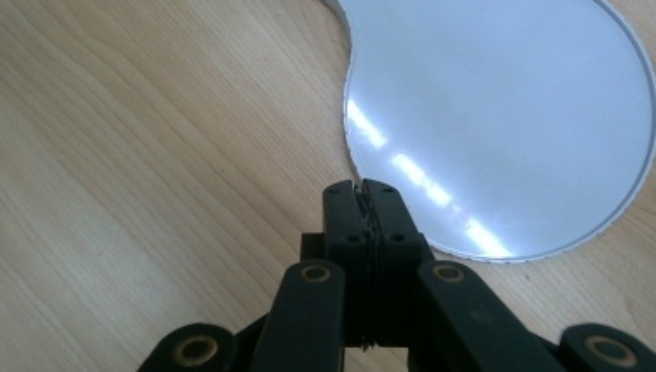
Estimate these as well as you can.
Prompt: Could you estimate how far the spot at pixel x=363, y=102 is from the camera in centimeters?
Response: Approximately 21.3 centimeters.

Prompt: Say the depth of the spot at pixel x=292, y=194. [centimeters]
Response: Looks like 22.3 centimeters.

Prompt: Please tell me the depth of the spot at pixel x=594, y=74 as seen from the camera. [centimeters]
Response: 21.0 centimeters, roughly.

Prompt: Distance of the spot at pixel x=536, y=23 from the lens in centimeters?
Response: The camera is 21.4 centimeters from the spot at pixel x=536, y=23.

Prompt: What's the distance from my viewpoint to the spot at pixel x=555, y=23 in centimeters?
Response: Somewhere near 21.3 centimeters.

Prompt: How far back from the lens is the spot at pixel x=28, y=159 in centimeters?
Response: Its depth is about 23.6 centimeters.

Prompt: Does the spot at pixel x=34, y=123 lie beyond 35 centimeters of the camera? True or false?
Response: false

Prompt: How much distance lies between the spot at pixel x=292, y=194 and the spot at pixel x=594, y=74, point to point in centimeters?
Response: Straight line: 18.1 centimeters.

